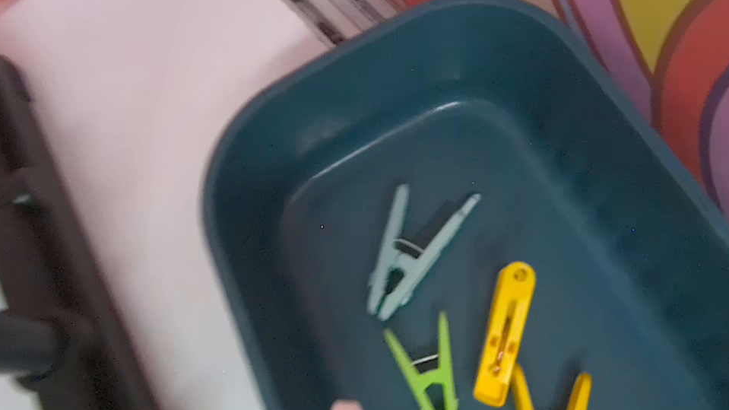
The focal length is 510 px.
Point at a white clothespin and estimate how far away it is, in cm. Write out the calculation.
Pixel: (405, 259)
Opposite edges: (385, 227), (434, 261)
Span in the image = √((434 - 385)² + (261 - 227)²) = 60 px
Real span ≈ 2.7 cm
Distance from the camera = focal length × real span / span in the image = 510 × 2.7 / 60 = 22.9 cm
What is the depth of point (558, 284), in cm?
23.2
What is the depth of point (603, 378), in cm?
21.7
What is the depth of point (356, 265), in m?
0.244
